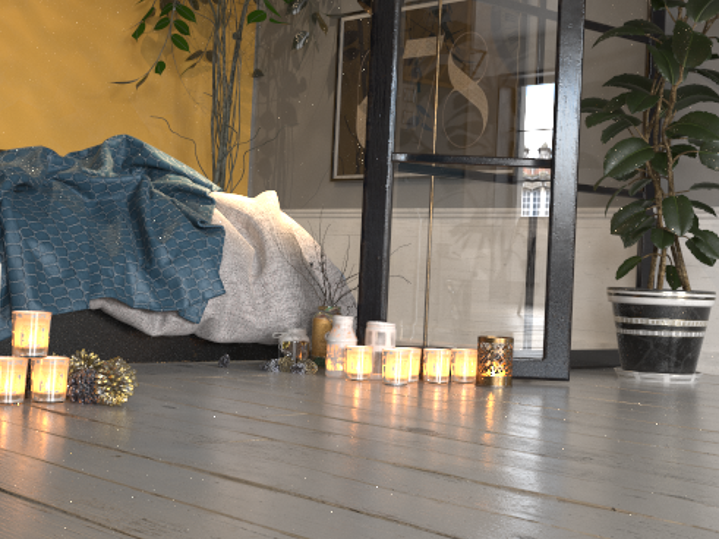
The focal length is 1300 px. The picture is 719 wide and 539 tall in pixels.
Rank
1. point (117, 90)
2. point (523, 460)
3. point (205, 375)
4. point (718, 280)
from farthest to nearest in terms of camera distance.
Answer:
point (117, 90) → point (718, 280) → point (205, 375) → point (523, 460)

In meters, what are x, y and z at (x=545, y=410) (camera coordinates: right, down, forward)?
(0.45, 0.34, 3.09)

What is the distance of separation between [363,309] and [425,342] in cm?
21

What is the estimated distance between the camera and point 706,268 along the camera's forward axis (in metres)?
4.59

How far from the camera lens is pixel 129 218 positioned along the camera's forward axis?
4024 mm

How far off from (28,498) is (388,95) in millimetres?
2335

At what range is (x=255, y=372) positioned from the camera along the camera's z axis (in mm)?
3854

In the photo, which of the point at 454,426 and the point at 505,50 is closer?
the point at 454,426

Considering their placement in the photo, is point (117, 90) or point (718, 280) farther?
point (117, 90)

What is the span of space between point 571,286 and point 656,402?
0.54m

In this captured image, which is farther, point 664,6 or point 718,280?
point 718,280

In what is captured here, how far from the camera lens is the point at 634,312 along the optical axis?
4076 mm

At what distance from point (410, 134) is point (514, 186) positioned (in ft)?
1.15

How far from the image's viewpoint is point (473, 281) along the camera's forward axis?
387 cm

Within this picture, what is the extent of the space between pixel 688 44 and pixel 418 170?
0.89m

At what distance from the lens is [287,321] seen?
4.12m

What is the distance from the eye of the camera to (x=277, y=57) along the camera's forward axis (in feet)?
22.0

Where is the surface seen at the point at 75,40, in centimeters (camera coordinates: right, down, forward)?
(-132, -108, 620)

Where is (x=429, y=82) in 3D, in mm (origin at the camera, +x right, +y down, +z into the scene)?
(212, -563, 3892)

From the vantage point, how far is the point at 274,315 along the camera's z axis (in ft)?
13.4

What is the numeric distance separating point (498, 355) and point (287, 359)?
0.63 meters

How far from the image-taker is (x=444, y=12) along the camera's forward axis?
389 cm

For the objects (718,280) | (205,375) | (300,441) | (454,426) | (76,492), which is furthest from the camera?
(718,280)
